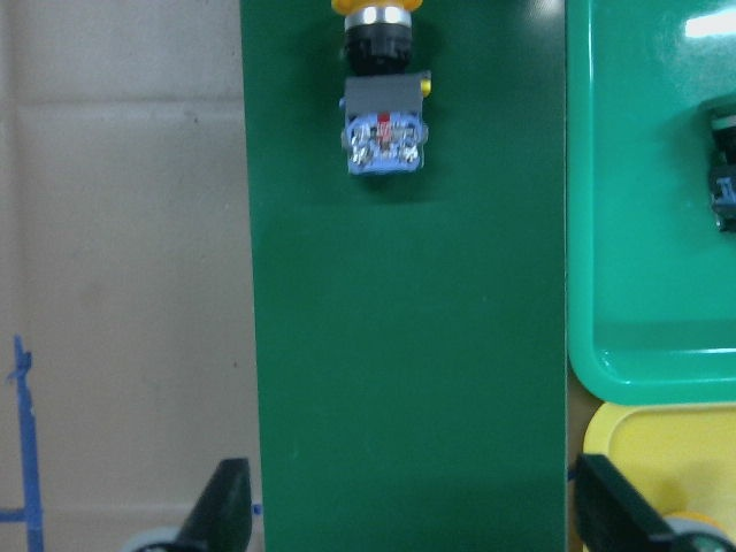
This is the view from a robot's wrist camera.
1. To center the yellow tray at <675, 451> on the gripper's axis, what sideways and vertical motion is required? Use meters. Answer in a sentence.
The sideways and vertical offset from the gripper's axis to the yellow tray at <675, 451> is 0.177 m to the right and 0.066 m down.
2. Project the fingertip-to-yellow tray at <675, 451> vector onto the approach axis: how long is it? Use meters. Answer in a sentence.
Moving straight along its axis, the tool tip reaches the level of the yellow tray at <675, 451> after 0.163 m.
